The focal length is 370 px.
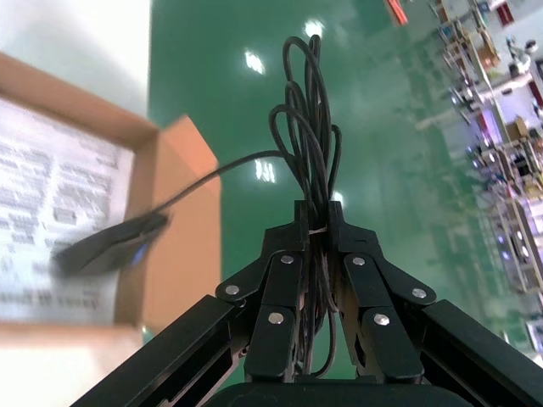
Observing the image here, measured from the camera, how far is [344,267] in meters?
0.11

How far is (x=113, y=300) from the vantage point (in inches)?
15.30

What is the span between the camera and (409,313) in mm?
96

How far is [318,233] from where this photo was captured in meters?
0.15

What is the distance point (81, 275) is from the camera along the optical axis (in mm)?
376

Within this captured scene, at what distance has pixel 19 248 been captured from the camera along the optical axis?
0.35m

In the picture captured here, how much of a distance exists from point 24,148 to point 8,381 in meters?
0.21

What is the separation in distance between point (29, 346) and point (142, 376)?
1.101 feet

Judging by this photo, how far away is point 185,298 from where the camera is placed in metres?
0.43

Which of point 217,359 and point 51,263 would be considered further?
point 51,263

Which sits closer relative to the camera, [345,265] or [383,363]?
[383,363]

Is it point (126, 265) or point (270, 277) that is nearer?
point (270, 277)

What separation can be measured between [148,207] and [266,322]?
36.5 centimetres

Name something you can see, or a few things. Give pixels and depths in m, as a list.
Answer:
- box [181,237]: 0.450 m
- mouse [109,242]: 0.396 m

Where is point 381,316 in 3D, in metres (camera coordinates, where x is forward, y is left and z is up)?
(0.088, -0.027, -0.028)

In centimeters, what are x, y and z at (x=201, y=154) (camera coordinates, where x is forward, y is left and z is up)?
(50.5, 9.3, 6.5)

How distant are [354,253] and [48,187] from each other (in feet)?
1.20

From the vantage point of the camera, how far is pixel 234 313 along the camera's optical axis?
0.10 metres
